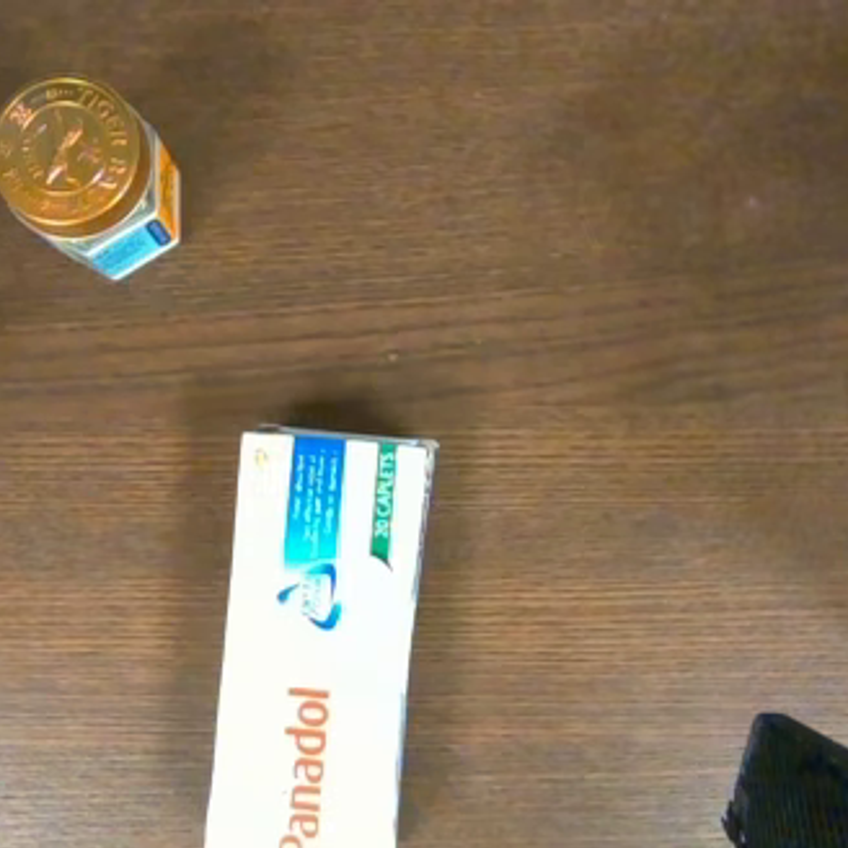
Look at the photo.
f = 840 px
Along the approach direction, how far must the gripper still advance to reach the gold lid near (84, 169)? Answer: 14.9 cm
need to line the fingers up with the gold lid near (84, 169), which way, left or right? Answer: left
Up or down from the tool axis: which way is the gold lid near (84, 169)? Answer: up
